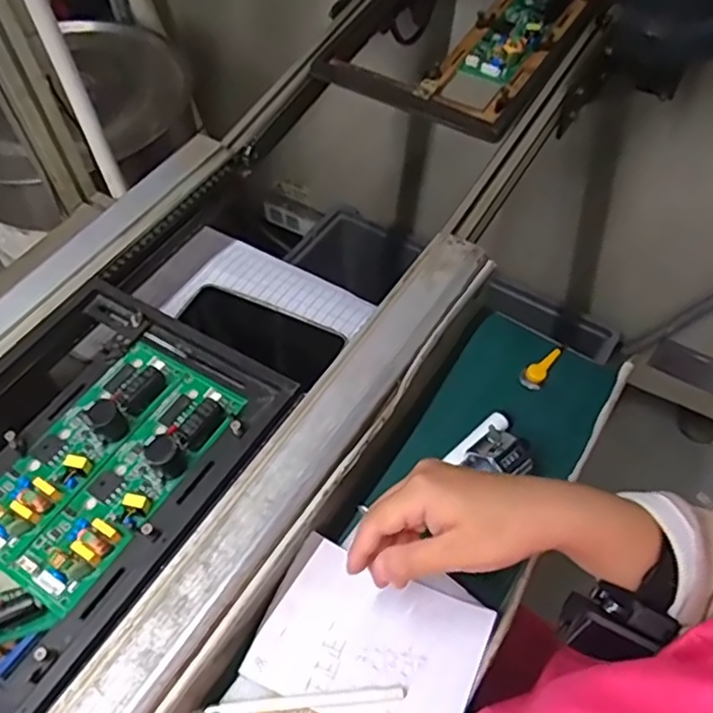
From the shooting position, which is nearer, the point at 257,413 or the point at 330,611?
the point at 330,611

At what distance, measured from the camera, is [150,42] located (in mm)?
1164

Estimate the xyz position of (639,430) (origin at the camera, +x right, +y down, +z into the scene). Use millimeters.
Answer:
(617, 165, 1414)

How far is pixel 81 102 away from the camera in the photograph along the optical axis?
2.415 feet

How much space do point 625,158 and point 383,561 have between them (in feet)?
3.057

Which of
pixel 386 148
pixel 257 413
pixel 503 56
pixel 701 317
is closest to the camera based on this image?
pixel 257 413

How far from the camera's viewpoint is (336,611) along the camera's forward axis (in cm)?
43.8

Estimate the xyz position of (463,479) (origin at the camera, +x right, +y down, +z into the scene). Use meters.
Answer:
(0.060, 0.070, 0.360)

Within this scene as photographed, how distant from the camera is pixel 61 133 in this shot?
30.18 inches

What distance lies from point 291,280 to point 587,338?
2.417ft

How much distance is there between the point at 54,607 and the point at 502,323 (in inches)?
17.28

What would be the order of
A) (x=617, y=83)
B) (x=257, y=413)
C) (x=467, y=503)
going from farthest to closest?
(x=617, y=83) → (x=257, y=413) → (x=467, y=503)

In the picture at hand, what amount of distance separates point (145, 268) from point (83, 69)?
2.396 feet

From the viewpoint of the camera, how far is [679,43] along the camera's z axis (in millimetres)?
738

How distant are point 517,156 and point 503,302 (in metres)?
0.607

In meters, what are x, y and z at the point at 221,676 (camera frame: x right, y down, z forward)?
(-0.088, 0.210, 0.405)

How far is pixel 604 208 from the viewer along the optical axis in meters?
1.169

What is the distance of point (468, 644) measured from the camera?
0.415m

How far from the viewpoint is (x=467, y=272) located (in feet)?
1.769

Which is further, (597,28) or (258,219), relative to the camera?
(258,219)

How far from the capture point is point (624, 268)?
122.8cm

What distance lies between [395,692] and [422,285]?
12.27 inches

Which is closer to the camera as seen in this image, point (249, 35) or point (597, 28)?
point (597, 28)
